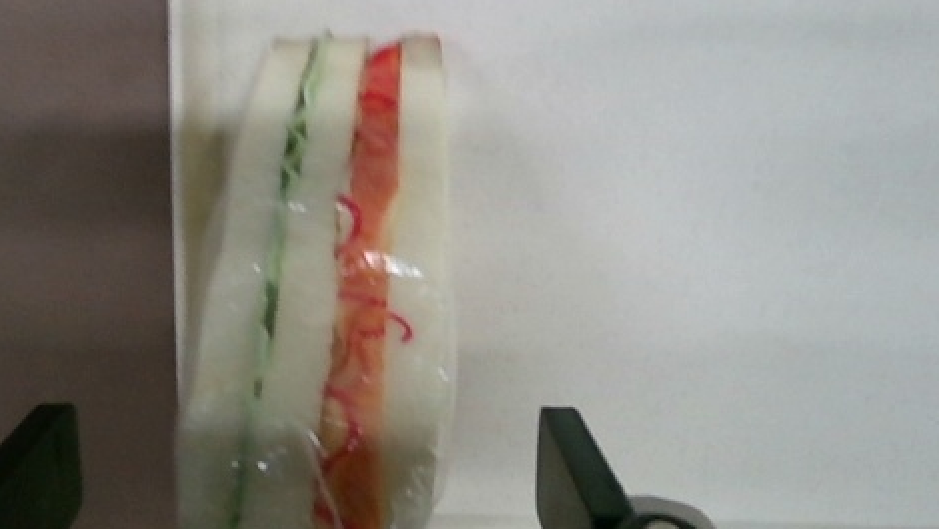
To aim at the tray at x=687, y=79, where should the TCP go, across and up or down? I need it in centimeters. No need to be exact. Use a full sentence.
Answer: Lining up the fingers on the tray at x=687, y=79 means moving them 10 centimeters right and 7 centimeters up.
How far in front of the end effector tip, along its axis, is the tray at x=687, y=79? I need it in centimeters. No need to be exact. Use a full sentence.
Answer: The remaining forward travel before the fingers are even with the tray at x=687, y=79 is 6 centimeters.
Find the gripper-frame vertical offset from the pointing axis to the sandwich at x=327, y=335. I need it in centimeters. No need to be exact. Use a full sentence.
Answer: For the arm to point straight at the sandwich at x=327, y=335, its up/down shift in the gripper's own frame is 2 centimeters up.
